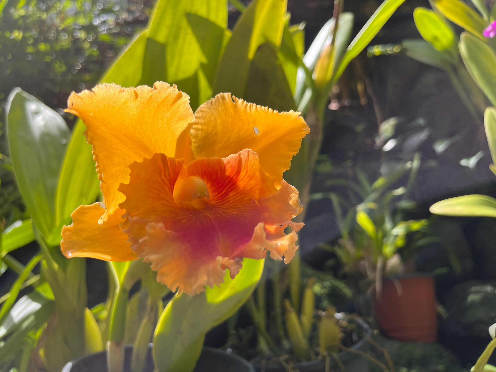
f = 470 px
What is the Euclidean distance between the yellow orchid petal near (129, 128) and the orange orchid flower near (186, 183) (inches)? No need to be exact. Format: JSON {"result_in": 2}
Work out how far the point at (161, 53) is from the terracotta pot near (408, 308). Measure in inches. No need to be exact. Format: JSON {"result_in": 22}
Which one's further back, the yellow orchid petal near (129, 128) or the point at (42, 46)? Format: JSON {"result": "point at (42, 46)"}
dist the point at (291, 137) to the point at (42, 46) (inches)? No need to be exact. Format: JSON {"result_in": 27}
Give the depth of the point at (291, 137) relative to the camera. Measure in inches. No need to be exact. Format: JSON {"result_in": 11}
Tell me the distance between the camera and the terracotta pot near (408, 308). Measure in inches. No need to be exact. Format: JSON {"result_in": 29}
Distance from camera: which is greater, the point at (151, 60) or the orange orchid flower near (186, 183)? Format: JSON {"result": "point at (151, 60)"}
